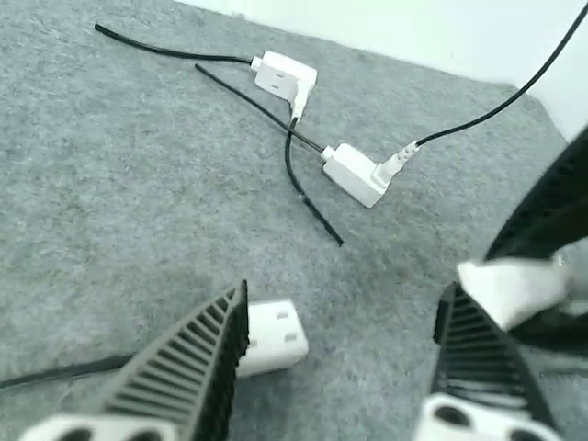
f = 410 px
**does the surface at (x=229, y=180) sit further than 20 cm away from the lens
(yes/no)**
yes

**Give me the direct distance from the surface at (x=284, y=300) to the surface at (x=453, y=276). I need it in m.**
0.157 m

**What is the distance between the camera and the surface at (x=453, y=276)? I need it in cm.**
30.8 cm

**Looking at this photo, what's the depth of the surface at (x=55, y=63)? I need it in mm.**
280 mm

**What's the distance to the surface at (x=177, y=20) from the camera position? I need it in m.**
0.382 m

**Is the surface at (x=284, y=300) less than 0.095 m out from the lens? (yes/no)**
no

